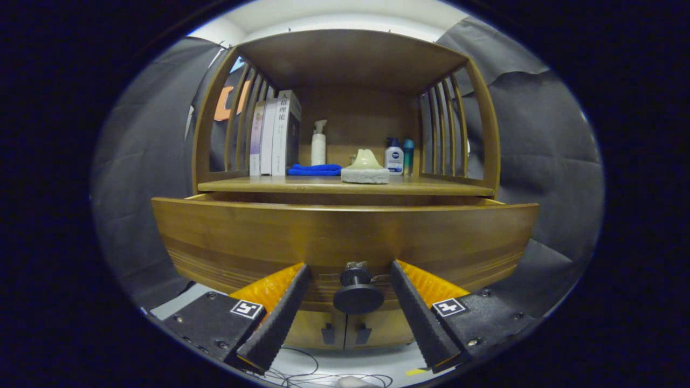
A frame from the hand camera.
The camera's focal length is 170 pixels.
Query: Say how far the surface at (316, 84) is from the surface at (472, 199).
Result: The distance is about 24.0 inches.
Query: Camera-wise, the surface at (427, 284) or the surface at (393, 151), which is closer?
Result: the surface at (427, 284)
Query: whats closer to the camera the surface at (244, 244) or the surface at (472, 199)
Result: The surface at (244, 244) is the nearer one.
